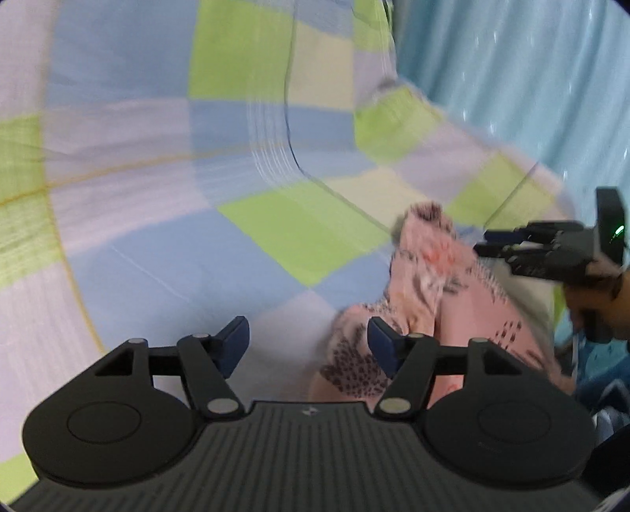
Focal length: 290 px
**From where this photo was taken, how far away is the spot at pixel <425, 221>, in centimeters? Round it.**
The spot at pixel <425, 221> sits about 35 cm away.

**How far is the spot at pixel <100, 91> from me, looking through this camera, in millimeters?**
About 184 mm from the camera.

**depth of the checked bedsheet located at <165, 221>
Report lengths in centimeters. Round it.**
That's 27 cm.

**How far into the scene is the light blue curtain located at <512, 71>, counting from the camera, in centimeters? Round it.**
The light blue curtain located at <512, 71> sits about 49 cm away.

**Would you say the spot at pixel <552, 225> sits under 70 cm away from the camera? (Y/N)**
Y.

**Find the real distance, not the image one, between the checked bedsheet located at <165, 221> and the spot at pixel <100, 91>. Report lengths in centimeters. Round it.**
Just about 15 cm.

